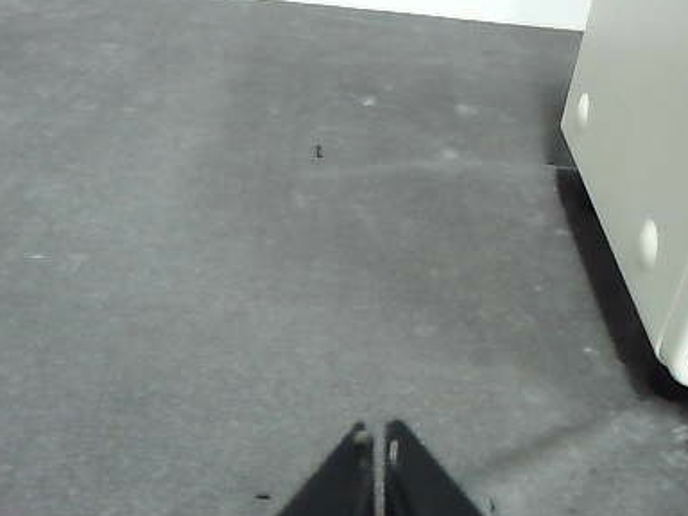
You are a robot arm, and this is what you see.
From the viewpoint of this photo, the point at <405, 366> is 312 mm away.
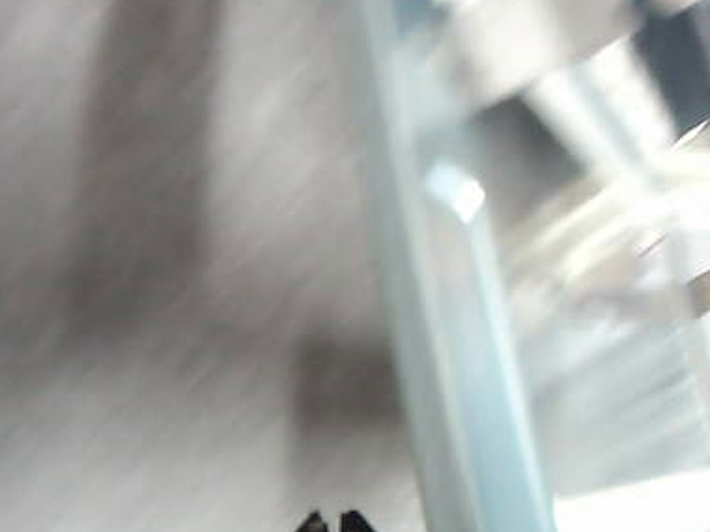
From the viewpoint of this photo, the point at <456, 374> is 107 mm away.
